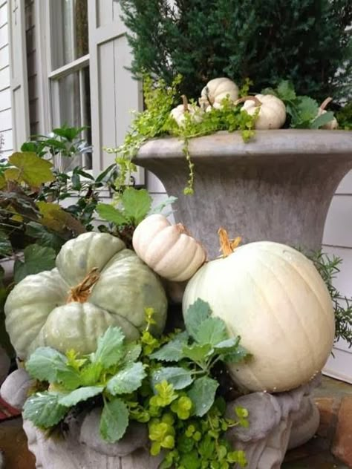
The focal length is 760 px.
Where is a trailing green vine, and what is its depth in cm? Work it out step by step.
Location: (169, 127)
Edges: (105, 149), (254, 116)
Size in pixels = sqrt((254 - 105)^2 + (149 - 116)^2) = 153 px
True size ≈ 32.2 cm
Distance = focal length * true size / size in pixels = 760 * 32.2 / 153 = 159.9 cm
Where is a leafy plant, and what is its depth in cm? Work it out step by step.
Location: (148, 389)
Edges: (30, 373), (246, 411)
Size in pixels = sqrt((246 - 30)^2 + (411 - 373)^2) = 219 px
True size ≈ 31.5 cm
Distance = focal length * true size / size in pixels = 760 * 31.5 / 219 = 109.3 cm
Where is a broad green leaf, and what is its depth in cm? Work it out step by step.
Location: (59, 218)
Edges: (36, 204), (84, 232)
Size in pixels = sqrt((84 - 36)^2 + (232 - 204)^2) = 56 px
True size ≈ 11.9 cm
Distance = focal length * true size / size in pixels = 760 * 11.9 / 56 = 161.5 cm
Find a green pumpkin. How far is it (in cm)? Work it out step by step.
Location: (93, 303)
Edges: (6, 324), (154, 274)
Size in pixels = sqrt((154 - 6)^2 + (324 - 274)^2) = 156 px
True size ≈ 24.9 cm
Distance = focal length * true size / size in pixels = 760 * 24.9 / 156 = 121.3 cm
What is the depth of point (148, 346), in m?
1.17
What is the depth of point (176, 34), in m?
1.56
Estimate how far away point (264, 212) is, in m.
1.54
